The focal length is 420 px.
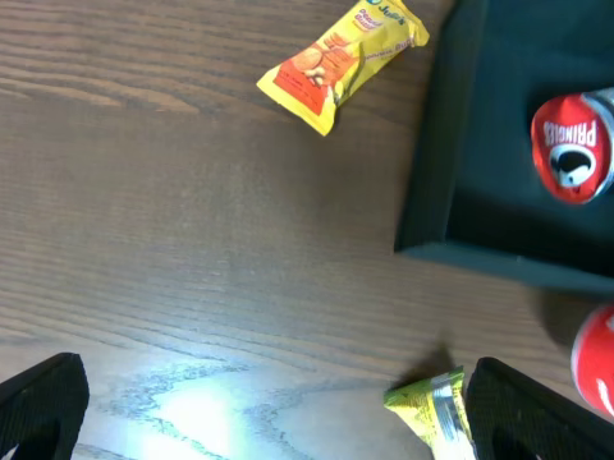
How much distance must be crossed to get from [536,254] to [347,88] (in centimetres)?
17.9

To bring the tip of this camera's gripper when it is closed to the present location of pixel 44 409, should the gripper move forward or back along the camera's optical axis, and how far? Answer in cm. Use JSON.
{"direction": "back", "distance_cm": 1.9}

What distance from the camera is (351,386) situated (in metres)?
0.292

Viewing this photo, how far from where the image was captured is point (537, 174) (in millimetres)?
314

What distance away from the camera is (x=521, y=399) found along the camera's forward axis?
0.079m

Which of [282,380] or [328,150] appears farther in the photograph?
[328,150]

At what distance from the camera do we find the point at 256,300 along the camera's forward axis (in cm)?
29.6

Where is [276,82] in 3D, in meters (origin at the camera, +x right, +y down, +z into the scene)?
(-0.023, -0.108, 0.302)

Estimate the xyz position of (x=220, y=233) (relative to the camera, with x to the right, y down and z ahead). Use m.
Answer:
(-0.064, 0.002, 0.301)

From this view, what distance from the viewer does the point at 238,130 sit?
1.020 feet

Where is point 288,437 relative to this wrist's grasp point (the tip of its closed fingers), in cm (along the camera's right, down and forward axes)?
(-0.5, 11.0, 19.1)

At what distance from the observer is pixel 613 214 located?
0.314m

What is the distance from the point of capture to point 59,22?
315 millimetres

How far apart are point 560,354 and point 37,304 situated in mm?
375

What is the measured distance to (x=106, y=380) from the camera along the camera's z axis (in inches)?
11.17

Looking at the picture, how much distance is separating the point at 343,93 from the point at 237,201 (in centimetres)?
10.8

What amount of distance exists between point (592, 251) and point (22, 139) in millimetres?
431

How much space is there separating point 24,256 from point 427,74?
1.091ft

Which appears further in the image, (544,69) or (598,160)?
(544,69)

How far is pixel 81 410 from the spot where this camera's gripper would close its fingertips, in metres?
0.044

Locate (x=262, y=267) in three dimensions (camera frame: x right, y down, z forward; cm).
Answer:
(-3.2, 2.7, 29.9)

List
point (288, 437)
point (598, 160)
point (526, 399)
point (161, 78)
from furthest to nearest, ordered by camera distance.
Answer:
point (161, 78) → point (288, 437) → point (598, 160) → point (526, 399)

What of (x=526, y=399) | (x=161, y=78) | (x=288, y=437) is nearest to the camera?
(x=526, y=399)

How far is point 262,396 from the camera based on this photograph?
288mm

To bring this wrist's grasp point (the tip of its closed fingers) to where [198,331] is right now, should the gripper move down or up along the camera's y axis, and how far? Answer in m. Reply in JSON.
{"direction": "down", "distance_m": 0.039}

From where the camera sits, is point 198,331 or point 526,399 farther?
point 198,331

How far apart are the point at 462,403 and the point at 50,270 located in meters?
0.295
